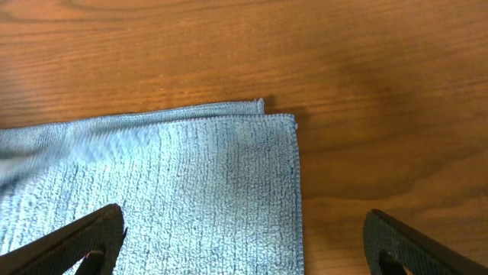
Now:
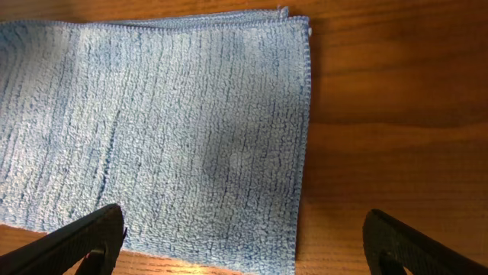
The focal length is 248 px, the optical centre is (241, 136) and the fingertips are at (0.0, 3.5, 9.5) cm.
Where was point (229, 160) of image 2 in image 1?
[235, 239]
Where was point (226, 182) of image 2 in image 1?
[234, 261]
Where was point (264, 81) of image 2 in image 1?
[258, 163]
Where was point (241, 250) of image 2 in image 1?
out of view
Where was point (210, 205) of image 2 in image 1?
out of view
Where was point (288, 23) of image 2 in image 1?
[276, 118]
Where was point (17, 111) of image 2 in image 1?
[12, 211]
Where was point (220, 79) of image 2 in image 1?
[219, 164]
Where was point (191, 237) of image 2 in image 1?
out of view
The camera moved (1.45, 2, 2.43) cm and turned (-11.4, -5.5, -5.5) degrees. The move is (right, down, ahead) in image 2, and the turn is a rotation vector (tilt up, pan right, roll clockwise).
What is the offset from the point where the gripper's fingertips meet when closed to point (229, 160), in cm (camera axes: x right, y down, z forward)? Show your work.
Same point in image 1: (235, 239)
Lens distortion: small
With the camera's turn undone = (235, 239) rotated by (11.4, 5.5, 5.5) degrees = (252, 185)
Parallax in y = 185 − 160 = 25 px
Pixels from centre = 185 − 136 = 49 px
Depth = (focal length × move down − pixels from centre × move ahead) ÷ parallax = (248 × 2 − 49 × 2.43) ÷ 25 = (496 − 119.07) ÷ 25 = 376.93 ÷ 25 = 15.1 cm
Right of the camera = (x − centre x) × depth ÷ focal length = (229 − 241) × 15.1 ÷ 248 = -0.7 cm
Down from the camera = (y − centre y) × depth ÷ focal length = (160 − 136) × 15.1 ÷ 248 = 1.5 cm
Offset = (right, down, depth) − fingertips = (-0.7, 1.5, 15.1) − (0.0, 3.5, 9.5) = (-0.7, -2.0, 5.6) cm
If I closed now, would that point be between the fingertips? no
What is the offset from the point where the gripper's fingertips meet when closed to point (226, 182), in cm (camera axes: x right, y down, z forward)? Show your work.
Same point in image 1: (234, 261)
Lens distortion: small
With the camera's turn undone = (234, 261) rotated by (11.4, 5.5, 5.5) degrees = (249, 204)
Parallax in x = 249 − 226 = 23 px
Pixels from centre = 249 − 241 = 8 px
Depth = (focal length × move right − pixels from centre × move ahead) ÷ parallax = (248 × 1.45 − 8 × 2.43) ÷ 23 = (359.6 − 19.44) ÷ 23 = 340.16 ÷ 23 = 14.8 cm
Right of the camera = (x − centre x) × depth ÷ focal length = (226 − 241) × 14.8 ÷ 248 = -0.9 cm
Down from the camera = (y − centre y) × depth ÷ focal length = (182 − 136) × 14.8 ÷ 248 = 2.7 cm
Offset = (right, down, depth) − fingertips = (-0.9, 2.7, 14.8) − (0.0, 3.5, 9.5) = (-0.9, -0.8, 5.3) cm
If I closed now, would that point be between the fingertips? no
